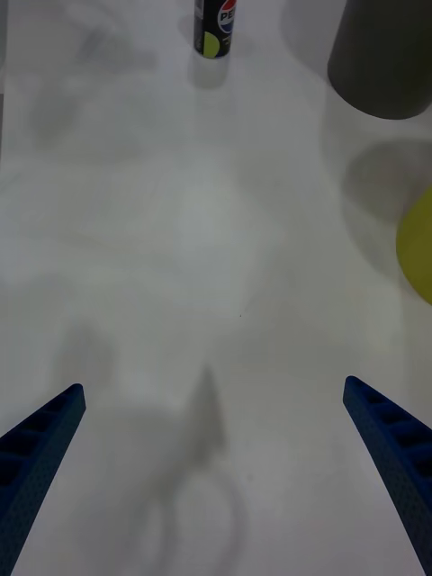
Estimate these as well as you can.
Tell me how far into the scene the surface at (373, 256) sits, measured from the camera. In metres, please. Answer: 0.395 metres.
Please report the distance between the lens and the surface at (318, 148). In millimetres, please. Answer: 449 millimetres.
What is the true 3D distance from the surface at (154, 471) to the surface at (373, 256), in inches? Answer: 12.3 inches.
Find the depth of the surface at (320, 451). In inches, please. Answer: 12.2 inches.
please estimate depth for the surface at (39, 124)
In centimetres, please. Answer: 40.5 centimetres.
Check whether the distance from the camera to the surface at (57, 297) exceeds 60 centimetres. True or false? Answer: False.
